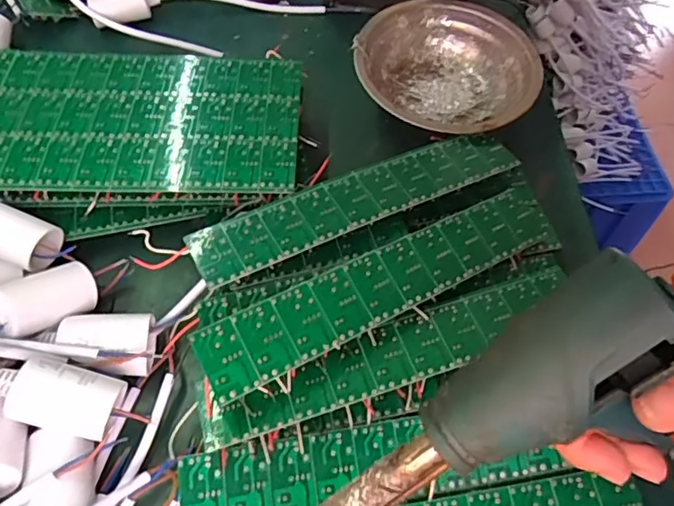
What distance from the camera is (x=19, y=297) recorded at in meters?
0.29

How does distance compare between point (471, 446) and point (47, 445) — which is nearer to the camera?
point (471, 446)

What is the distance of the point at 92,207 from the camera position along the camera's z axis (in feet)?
1.11

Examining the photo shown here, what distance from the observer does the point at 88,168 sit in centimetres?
33.1

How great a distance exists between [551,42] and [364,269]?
66.7cm

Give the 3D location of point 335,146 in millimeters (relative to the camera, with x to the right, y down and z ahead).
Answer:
(0, -77, 407)

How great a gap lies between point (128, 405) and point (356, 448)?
12.1 cm

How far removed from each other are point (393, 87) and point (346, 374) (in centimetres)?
23.4

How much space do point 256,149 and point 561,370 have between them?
0.23 metres

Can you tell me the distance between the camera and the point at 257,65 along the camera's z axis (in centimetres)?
37.6

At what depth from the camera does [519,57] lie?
1.309 ft

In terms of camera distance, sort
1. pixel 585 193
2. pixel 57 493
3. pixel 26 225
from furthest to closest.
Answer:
1. pixel 585 193
2. pixel 26 225
3. pixel 57 493

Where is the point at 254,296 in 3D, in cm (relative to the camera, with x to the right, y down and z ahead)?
(-4.2, 2.2, 29.7)

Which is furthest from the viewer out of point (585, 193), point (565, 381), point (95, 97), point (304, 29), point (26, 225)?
point (585, 193)

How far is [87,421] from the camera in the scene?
0.27m

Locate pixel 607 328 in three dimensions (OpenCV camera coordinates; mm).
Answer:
(82, 23, 168)

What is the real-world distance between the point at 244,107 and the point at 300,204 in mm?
86

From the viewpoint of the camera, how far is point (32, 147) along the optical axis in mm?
339

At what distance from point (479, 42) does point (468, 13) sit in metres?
0.02

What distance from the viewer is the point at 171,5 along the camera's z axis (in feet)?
1.55

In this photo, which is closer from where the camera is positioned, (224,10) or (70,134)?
(70,134)

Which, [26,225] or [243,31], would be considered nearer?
[26,225]

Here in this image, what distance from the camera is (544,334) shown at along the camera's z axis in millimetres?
175
